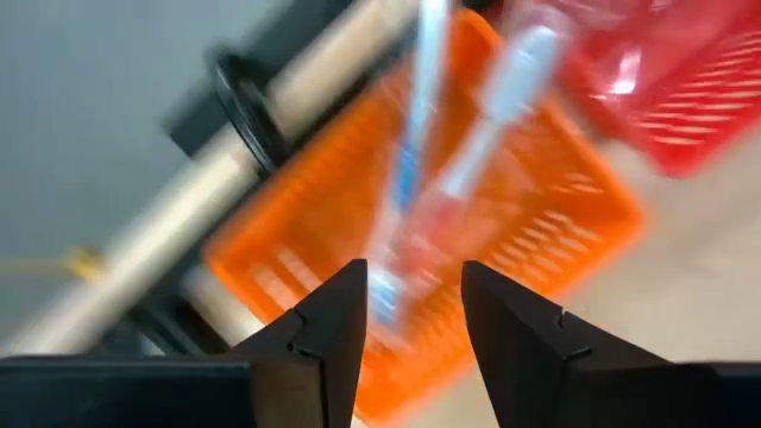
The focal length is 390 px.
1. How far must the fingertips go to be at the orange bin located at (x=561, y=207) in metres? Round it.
Distance from the fingertips to the orange bin: 0.11 meters.
